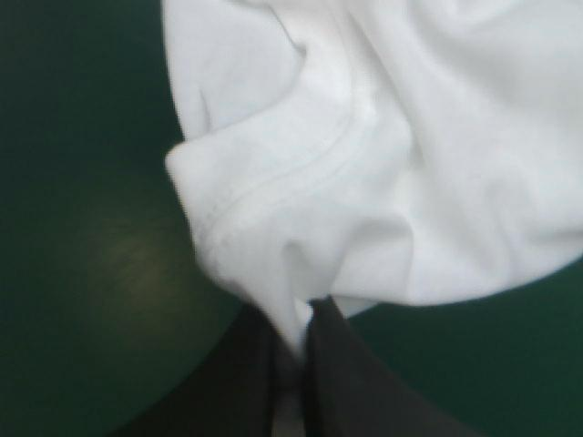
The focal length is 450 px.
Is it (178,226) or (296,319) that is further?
(178,226)

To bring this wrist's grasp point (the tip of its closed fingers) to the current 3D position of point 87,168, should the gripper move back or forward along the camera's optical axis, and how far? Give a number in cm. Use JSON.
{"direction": "forward", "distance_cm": 9.1}

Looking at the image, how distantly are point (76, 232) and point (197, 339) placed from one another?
0.078 metres

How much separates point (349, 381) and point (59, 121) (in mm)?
187

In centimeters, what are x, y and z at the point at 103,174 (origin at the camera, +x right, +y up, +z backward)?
(-8.6, 1.0, -21.2)

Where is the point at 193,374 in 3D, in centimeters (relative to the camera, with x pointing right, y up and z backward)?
(-1.6, -3.0, -7.5)

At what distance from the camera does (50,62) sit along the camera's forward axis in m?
0.203

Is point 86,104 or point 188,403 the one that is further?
point 86,104

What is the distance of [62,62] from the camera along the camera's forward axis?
20.3 cm

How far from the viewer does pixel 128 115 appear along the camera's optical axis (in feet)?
0.677

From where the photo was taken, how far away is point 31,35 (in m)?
0.201

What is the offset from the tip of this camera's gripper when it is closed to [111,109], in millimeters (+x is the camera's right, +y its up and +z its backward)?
(-82, 71, -86)

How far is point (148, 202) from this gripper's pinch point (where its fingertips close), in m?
0.119

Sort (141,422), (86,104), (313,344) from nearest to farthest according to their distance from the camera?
(141,422) → (313,344) → (86,104)

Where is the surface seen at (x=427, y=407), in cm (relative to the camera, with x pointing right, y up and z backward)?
(2.0, -3.1, -6.6)

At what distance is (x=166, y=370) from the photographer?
0.747 feet

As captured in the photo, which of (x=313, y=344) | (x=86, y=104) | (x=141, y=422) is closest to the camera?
(x=141, y=422)

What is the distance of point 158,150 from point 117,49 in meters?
0.047

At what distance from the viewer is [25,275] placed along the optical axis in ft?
0.720

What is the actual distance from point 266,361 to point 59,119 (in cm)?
17.4

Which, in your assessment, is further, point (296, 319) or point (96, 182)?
point (96, 182)

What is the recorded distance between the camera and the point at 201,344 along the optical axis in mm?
226

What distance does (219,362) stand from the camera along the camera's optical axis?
7.9cm

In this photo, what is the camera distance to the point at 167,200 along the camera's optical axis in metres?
0.213

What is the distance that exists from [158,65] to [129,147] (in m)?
0.040

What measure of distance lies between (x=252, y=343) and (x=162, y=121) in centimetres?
14.6
